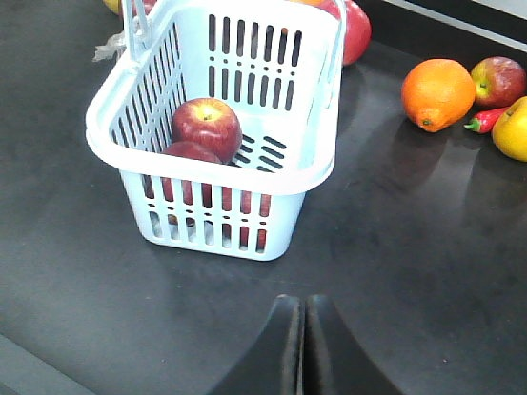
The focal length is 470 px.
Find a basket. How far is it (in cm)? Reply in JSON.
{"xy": [287, 182], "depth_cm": 35.7}
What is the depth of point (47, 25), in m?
0.701
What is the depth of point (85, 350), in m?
0.406
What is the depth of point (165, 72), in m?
0.500
